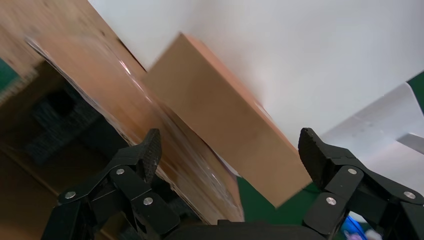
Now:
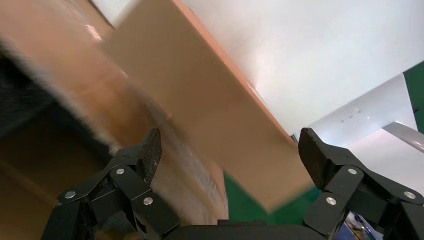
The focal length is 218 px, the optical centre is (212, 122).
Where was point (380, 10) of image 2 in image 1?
[360, 39]
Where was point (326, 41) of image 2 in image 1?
[319, 64]
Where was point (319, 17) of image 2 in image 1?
[311, 46]
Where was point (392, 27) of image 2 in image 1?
[372, 51]
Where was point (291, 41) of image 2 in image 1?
[291, 65]
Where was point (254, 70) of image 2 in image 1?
[263, 89]
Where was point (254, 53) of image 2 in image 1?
[262, 76]
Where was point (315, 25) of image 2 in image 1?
[309, 52]
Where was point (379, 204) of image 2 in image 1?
on the gripper
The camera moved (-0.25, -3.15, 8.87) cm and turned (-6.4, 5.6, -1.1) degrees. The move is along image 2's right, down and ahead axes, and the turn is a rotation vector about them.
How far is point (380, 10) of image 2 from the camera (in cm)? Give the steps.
In image 1: (360, 39)
Lens distortion: small
Corrected for the turn = (360, 39) rotated by (6.4, -5.6, 1.1) degrees = (339, 19)
Disparity in x = 339 − 380 = -41 px
Pixels from centre = 339 − 212 = 127 px
Depth = (focal length × move right − pixels from centre × move ahead) / disparity = (218 × (-0.25) − 127 × 8.87) / (-41) = (-54.5 − 1126.49) / (-41) = -1180.99 / (-41) = 28.8 cm
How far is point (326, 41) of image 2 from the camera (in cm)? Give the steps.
In image 1: (319, 64)
Lens distortion: small
Corrected for the turn = (319, 64) rotated by (6.4, -5.6, 1.1) degrees = (298, 42)
Disparity in x = 298 − 326 = -28 px
Pixels from centre = 298 − 212 = 86 px
Depth = (focal length × move right − pixels from centre × move ahead) / disparity = (218 × (-0.25) − 86 × 8.87) / (-28) = (-54.5 − 762.82) / (-28) = -817.32 / (-28) = 29.2 cm
